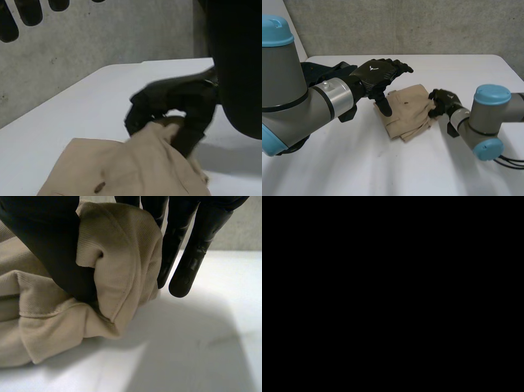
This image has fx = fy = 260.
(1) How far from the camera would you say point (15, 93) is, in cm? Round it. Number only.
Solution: 72
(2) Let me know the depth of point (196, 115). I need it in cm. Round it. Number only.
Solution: 28
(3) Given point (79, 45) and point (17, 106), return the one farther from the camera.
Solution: point (79, 45)
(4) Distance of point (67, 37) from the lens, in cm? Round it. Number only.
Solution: 86
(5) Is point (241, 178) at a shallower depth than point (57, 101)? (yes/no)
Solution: yes
